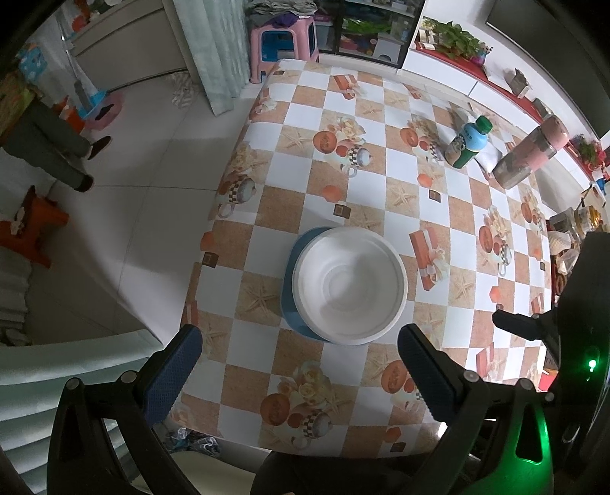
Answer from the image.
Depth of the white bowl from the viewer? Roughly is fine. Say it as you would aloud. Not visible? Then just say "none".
twenty-nine centimetres

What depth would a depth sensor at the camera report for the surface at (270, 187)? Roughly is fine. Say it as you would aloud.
thirty-four centimetres

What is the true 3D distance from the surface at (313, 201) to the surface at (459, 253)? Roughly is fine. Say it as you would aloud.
twenty-six centimetres

